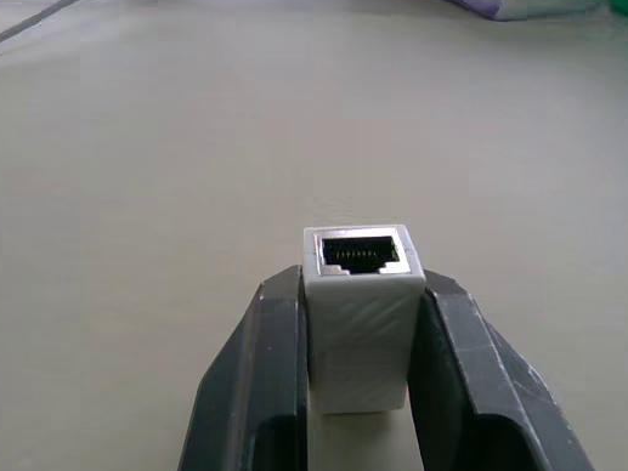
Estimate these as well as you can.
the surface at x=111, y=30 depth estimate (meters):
0.284
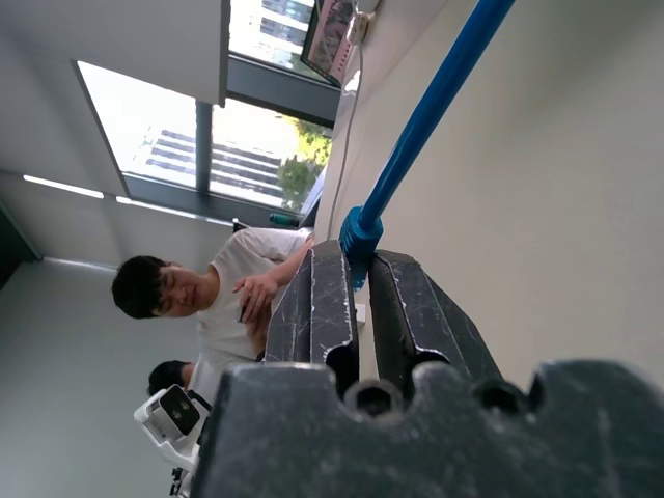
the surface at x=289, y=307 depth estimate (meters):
0.072
